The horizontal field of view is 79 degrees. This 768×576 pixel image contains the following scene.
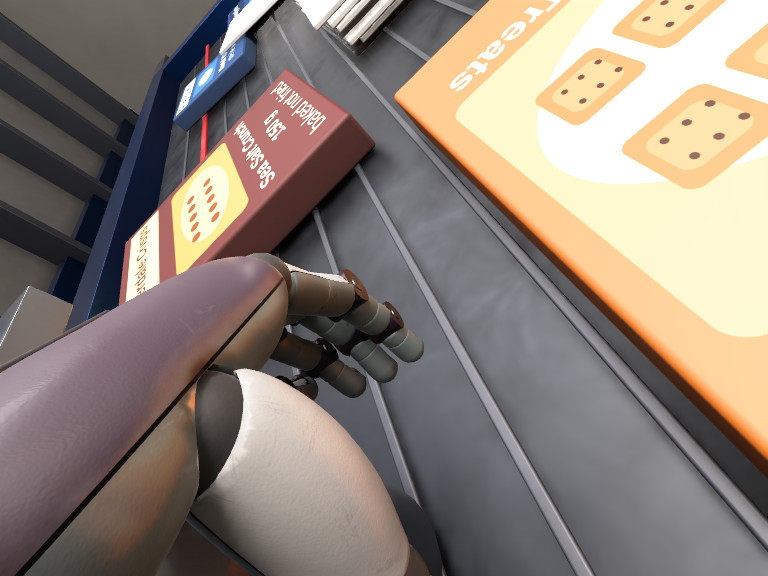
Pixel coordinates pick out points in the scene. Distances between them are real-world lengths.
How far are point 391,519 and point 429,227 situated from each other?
12.58 inches

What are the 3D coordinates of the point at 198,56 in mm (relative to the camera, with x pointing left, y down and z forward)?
(676, -843, 1706)

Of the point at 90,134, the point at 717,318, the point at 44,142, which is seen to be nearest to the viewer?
the point at 717,318

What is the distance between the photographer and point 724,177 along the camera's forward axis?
19.6 centimetres

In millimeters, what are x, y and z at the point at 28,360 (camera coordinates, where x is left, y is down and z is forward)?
(55, 11, 72)

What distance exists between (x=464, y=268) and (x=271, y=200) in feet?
0.81

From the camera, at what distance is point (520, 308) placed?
0.30 meters

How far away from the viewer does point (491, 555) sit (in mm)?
235

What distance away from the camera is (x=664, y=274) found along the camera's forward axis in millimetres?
192

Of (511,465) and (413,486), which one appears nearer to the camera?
(511,465)

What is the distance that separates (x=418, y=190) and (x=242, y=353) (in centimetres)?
35.9

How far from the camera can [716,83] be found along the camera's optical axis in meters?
0.22

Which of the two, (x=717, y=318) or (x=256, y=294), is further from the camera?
(x=717, y=318)

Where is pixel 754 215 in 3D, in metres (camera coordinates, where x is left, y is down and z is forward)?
(-0.143, -0.028, 0.181)

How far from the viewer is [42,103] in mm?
1810

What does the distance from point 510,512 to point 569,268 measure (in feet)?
0.42

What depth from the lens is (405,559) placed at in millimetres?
94

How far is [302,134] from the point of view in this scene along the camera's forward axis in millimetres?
526

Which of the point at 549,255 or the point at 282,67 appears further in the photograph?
the point at 282,67

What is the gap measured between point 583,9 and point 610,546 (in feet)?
1.05

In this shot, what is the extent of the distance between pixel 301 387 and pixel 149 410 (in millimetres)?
146

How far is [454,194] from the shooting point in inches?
15.60

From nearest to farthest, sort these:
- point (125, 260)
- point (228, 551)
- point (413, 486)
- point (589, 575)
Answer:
1. point (228, 551)
2. point (589, 575)
3. point (413, 486)
4. point (125, 260)
